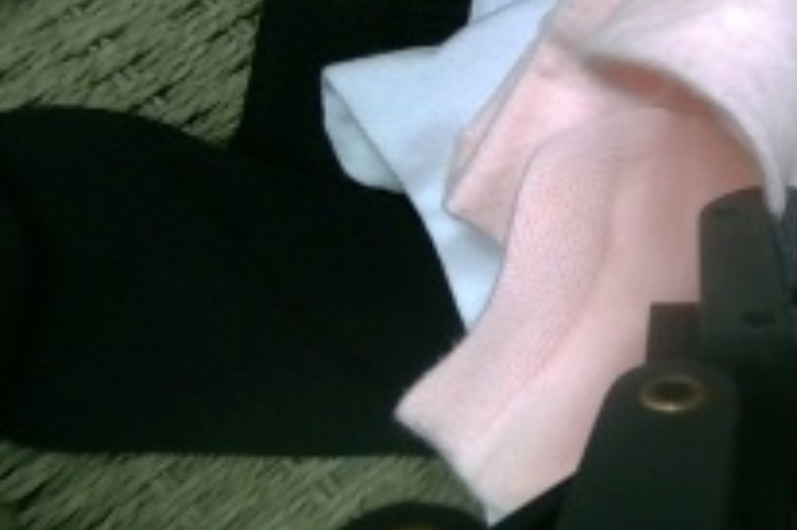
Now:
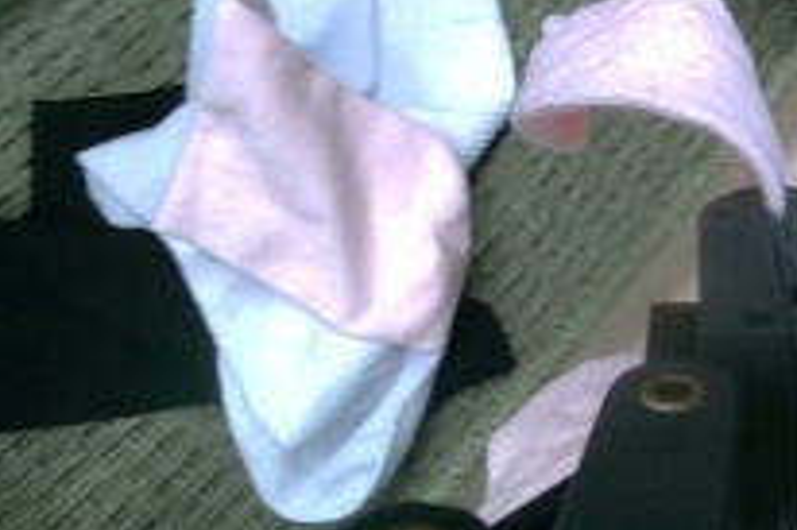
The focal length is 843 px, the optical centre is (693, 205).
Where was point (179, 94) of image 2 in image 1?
[465, 5]
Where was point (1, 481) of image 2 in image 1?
[144, 521]
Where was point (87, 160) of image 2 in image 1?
[337, 78]
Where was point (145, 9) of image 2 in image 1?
out of view
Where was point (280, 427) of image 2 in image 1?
out of view
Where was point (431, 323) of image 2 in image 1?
hidden
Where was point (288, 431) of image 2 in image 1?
out of view
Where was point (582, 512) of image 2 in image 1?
on the gripper
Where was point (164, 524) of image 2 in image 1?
out of view
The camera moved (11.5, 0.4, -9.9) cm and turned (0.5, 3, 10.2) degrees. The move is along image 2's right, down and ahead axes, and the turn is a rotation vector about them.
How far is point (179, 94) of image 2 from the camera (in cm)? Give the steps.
Same point in image 1: (465, 5)
Lens distortion: small
Without the rotation = (465, 5) rotated by (-0.5, -3, -10.2) degrees = (386, 58)
Disparity in x = 386 - 179 = 207 px
Pixels from centre = 386 - 693 = -307 px
Depth = (focal length * move right - pixels from centre * move ahead) / disparity = (843 * 11.5 - (-307) * (-9.9)) / 207 = (9694.5 - 3039.3) / 207 = 6655.2 / 207 = 32.2 cm
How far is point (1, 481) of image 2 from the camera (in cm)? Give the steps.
Same point in image 1: (144, 521)
Lens distortion: small
Without the rotation = (144, 521) rotated by (-0.5, -3, -10.2) degrees = (146, 641)
Disparity in y = 641 - 481 = 160 px
Pixels from centre = 641 - 205 = 436 px
Depth = (focal length * move down - pixels from centre * move ahead) / disparity = (843 * 0.4 - 436 * (-9.9)) / 160 = (337.2 - (-4316.4)) / 160 = 4653.6 / 160 = 29.1 cm
